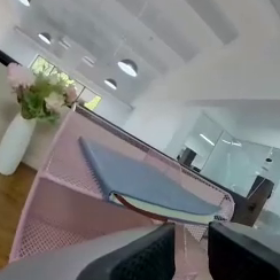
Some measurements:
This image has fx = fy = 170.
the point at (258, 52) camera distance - 2.05 meters
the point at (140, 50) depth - 4.49 meters
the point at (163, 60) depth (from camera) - 4.42 meters
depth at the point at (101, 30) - 4.48 meters
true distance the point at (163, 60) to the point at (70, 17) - 3.02 meters
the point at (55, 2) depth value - 4.15 meters
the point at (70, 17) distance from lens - 4.50 meters
